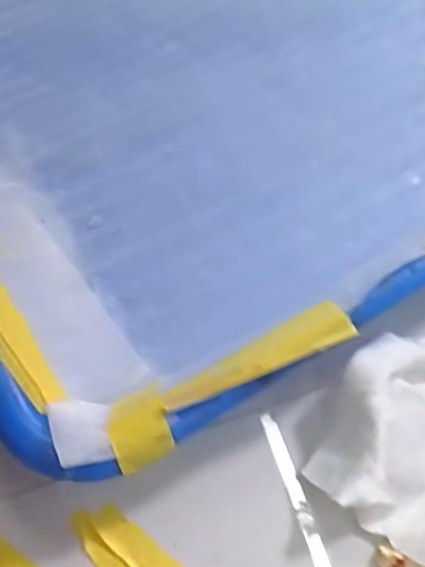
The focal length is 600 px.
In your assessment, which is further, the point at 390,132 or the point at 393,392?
the point at 390,132

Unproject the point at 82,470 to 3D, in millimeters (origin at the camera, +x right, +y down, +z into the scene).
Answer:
(-33, 47, 149)

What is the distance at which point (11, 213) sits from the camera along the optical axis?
0.201m

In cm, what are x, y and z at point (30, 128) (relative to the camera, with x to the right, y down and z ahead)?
(-6.4, -5.4, 22.0)

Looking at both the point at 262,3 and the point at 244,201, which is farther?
the point at 262,3

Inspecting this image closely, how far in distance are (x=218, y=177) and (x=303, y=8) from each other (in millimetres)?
81

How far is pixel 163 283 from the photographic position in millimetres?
203

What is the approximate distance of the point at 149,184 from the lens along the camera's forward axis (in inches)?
8.51

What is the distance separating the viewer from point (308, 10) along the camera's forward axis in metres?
0.241

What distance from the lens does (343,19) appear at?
0.240 metres

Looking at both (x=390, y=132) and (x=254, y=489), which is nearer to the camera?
(x=254, y=489)

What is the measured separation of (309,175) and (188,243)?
0.050 meters

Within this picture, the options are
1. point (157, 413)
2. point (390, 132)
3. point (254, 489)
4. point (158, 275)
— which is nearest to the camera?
point (157, 413)

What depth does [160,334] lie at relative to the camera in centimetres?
19.6

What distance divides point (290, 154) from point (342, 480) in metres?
0.115

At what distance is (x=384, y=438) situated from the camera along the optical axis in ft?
0.542

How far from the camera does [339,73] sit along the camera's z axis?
0.234 meters

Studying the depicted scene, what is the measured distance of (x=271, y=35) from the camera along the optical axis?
0.234 metres

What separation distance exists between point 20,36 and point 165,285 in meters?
0.114

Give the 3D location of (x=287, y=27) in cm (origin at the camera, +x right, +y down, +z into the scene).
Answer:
(2.9, -9.7, 23.6)

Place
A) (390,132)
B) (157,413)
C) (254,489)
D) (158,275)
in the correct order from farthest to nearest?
1. (390,132)
2. (158,275)
3. (254,489)
4. (157,413)

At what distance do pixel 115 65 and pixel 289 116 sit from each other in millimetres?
67

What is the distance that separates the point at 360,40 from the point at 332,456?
0.162 m
